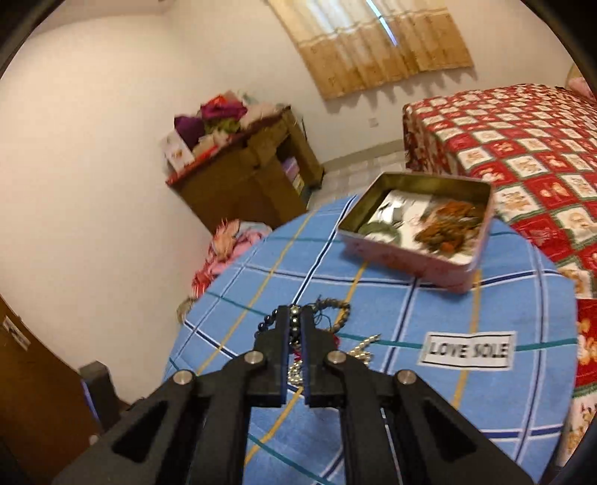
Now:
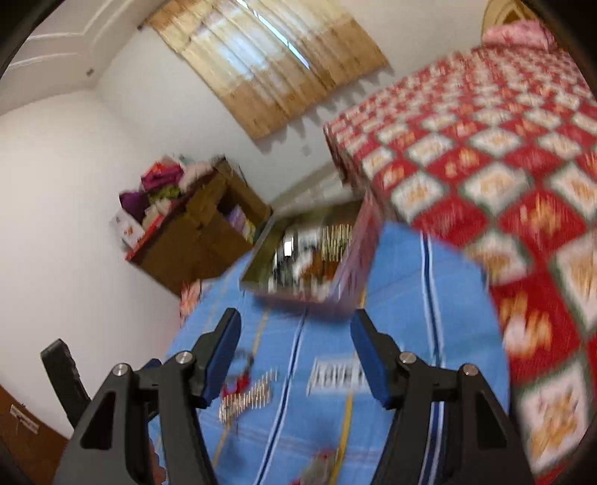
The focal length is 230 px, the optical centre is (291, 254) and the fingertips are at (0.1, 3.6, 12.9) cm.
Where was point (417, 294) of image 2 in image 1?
[532, 290]
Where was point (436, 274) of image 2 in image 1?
[547, 278]
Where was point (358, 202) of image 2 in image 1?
[487, 187]
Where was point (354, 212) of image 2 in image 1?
[479, 195]
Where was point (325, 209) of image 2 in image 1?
[438, 184]
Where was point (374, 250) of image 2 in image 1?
[488, 237]
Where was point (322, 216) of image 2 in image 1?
[433, 189]
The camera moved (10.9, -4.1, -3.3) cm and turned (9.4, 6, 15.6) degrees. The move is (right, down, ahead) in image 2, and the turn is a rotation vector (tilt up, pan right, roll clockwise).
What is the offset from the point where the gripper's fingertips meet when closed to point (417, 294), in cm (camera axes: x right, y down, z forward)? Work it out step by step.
Match in image 1: (532, 290)
Lens distortion: too large to triangulate
Depth ≈ 18.4 cm
Right of the camera ≈ 11.4 cm
Down from the camera ≈ 3.6 cm
Offset = (right, down, depth) - fingertips = (11.4, 3.6, 18.4) - (0.1, 3.6, 12.9) = (11.3, 0.0, 5.5) cm
Between the fingers? no
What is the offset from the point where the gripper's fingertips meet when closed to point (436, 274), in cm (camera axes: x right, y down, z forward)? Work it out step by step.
Match in image 1: (547, 278)
Lens distortion: too large to triangulate
Depth ≈ 17.5 cm
Right of the camera ≈ 12.9 cm
Down from the camera ≈ 1.8 cm
Offset = (right, down, depth) - fingertips = (12.9, 1.8, 17.5) - (0.1, 3.6, 12.9) = (12.8, -1.8, 4.6) cm
Between the fingers? no
